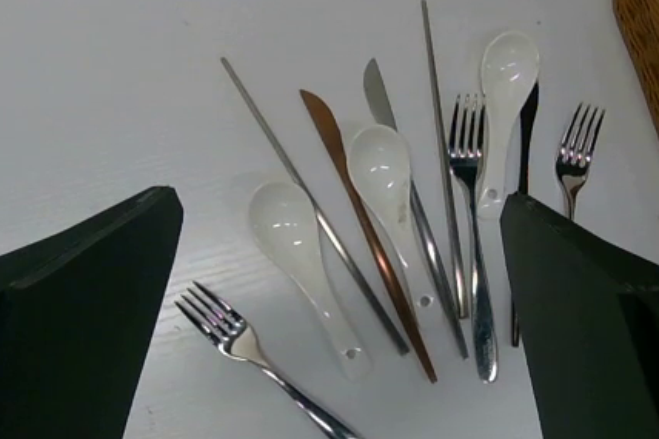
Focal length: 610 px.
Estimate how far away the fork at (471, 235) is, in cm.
41.8
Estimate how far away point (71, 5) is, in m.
0.413
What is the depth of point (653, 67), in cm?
45.3
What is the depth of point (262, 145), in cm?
40.9
